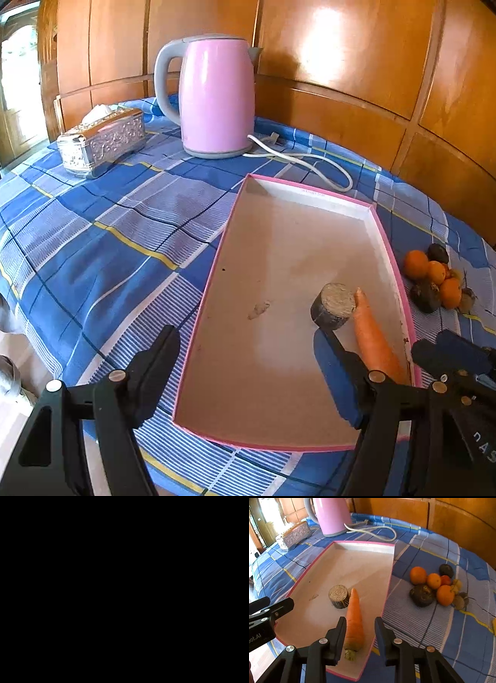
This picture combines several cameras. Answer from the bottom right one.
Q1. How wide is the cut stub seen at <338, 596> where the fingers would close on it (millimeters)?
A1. I'd estimate 33 millimeters.

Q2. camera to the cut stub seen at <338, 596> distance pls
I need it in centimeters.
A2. It's roughly 18.6 centimeters from the lens.

